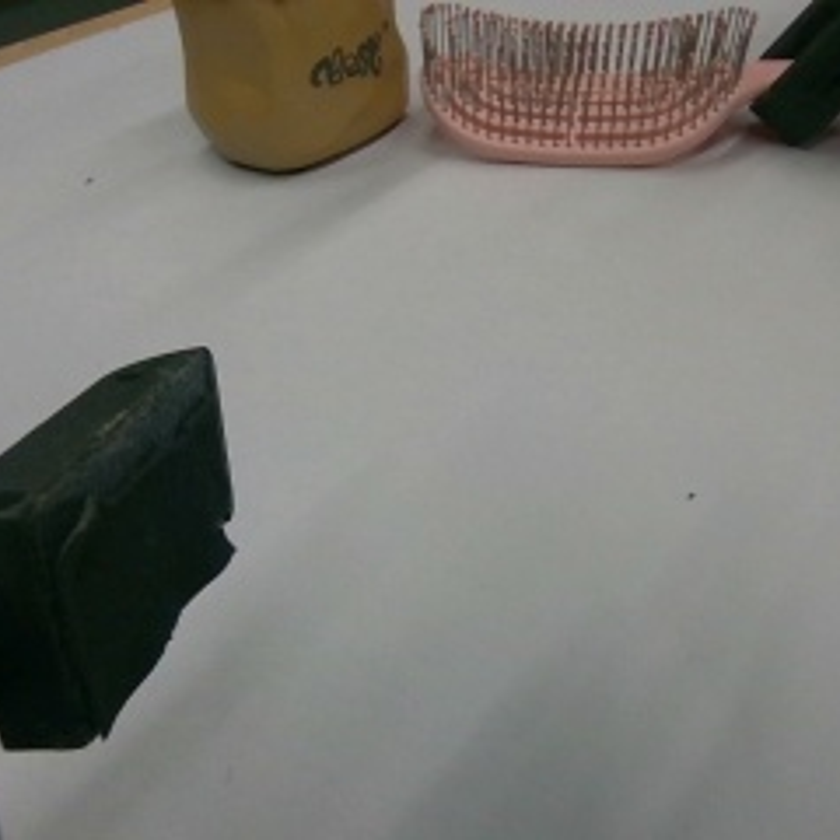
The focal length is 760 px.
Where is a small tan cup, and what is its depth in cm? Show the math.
Pixel: (295, 61)
Endpoints: (187, 85), (407, 85)
Span in pixels = 407 - 187 = 220 px
True span: about 8.0 cm
Distance = focal length * true span / span in pixels = 760 * 8.0 / 220 = 27.6 cm
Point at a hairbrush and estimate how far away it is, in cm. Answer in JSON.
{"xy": [561, 96], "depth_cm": 27.3}
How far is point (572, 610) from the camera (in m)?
0.15
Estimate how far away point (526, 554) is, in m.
0.16
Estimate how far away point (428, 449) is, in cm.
18.0
